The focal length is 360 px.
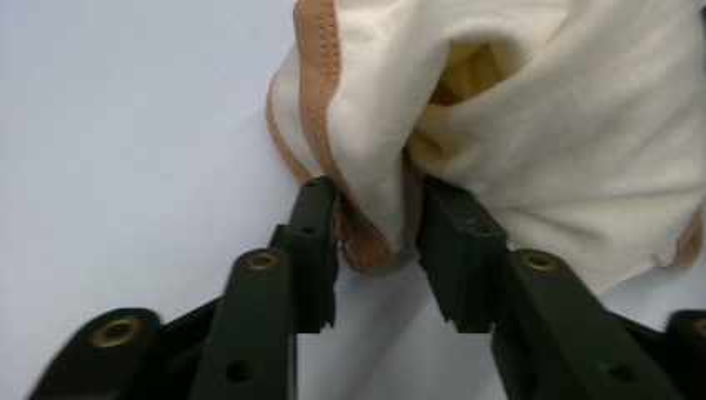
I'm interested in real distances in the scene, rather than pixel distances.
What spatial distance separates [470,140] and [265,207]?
7.5 centimetres

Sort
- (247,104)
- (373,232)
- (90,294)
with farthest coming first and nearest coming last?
1. (247,104)
2. (90,294)
3. (373,232)

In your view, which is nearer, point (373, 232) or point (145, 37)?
point (373, 232)

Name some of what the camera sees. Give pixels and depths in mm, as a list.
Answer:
- cloth (535, 125): 71 mm

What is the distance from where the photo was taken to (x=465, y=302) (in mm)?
74

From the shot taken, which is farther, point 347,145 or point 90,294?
point 90,294

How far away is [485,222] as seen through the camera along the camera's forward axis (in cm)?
7.4

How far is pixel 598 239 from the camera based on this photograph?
7.7cm

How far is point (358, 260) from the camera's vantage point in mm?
102

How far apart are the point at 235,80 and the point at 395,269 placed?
0.10 metres

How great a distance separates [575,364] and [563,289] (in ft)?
0.05

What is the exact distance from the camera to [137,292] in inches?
4.52

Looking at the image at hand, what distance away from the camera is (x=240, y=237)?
12.1 centimetres

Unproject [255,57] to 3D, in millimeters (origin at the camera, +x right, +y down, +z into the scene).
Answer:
(-42, -61, 155)

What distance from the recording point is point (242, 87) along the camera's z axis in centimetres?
14.8

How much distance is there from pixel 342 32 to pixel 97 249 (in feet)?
0.35

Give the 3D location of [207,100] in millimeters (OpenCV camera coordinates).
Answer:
(-59, -40, 146)

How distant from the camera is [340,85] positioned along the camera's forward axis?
8.3 centimetres
